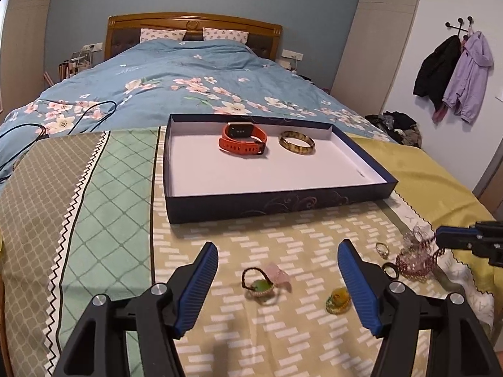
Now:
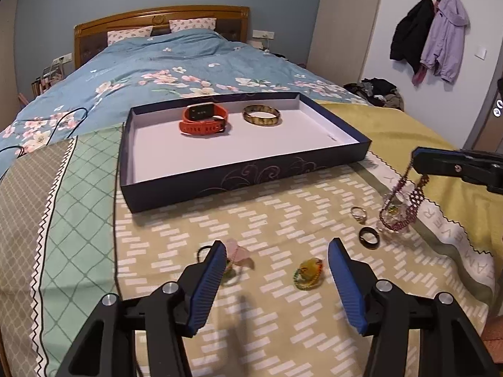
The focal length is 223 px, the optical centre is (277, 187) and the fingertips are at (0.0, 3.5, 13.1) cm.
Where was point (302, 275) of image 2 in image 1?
[334, 301]
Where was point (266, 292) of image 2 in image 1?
[300, 313]
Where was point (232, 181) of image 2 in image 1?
[274, 207]
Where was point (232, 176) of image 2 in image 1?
[275, 203]
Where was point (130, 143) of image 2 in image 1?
[169, 151]
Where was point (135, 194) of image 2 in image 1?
[178, 206]
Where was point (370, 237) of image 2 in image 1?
[391, 271]
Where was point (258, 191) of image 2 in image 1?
[294, 218]
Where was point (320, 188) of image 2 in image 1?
[349, 221]
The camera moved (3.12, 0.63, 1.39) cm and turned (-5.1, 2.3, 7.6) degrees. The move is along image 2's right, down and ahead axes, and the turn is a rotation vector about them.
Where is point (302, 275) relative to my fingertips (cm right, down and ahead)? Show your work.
In image 1: (334, 301)
Lens distortion: too large to triangulate
Depth ≈ 14.8 cm
Right of the camera ≈ 1.8 cm
Down from the camera ≈ 6.2 cm
Offset = (right, down, depth) - fingertips = (1.8, 6.2, 14.8) - (0.0, 3.5, 13.1) = (1.8, 2.7, 1.7) cm
Is that point where the fingertips would close? no
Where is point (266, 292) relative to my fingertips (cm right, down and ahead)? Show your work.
In image 1: (300, 313)
Lens distortion: too large to triangulate
Depth ≈ 14.1 cm
Right of the camera ≈ -0.8 cm
Down from the camera ≈ 7.2 cm
Offset = (right, down, depth) - fingertips = (-0.8, 7.2, 14.1) - (0.0, 3.5, 13.1) = (-0.8, 3.7, 1.0) cm
Is that point where the fingertips would close? no
